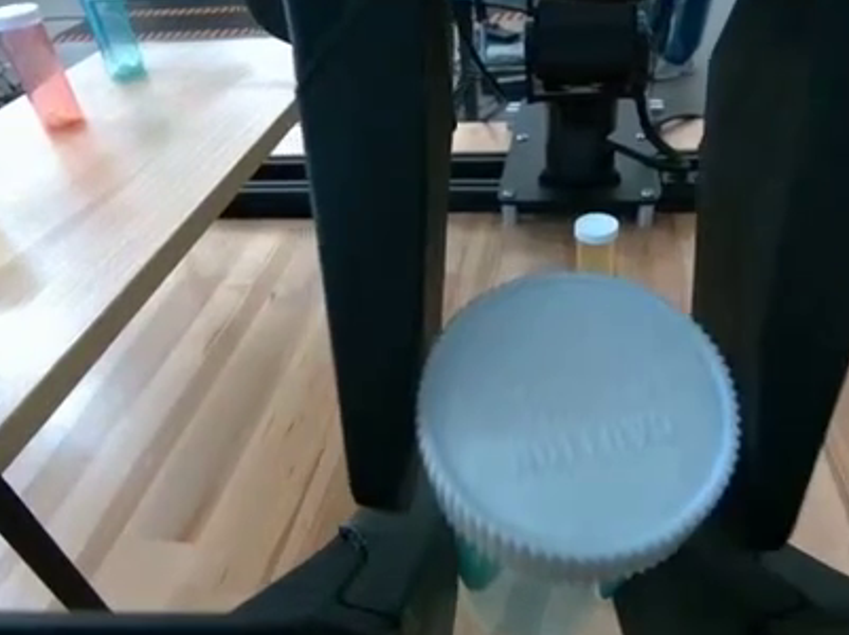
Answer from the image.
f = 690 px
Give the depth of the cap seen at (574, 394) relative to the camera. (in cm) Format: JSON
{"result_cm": 6.2}
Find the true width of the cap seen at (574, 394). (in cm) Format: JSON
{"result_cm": 2.9}
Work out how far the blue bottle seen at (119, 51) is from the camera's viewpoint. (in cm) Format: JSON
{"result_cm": 43.7}
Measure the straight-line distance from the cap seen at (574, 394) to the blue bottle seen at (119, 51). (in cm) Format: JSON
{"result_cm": 48.8}
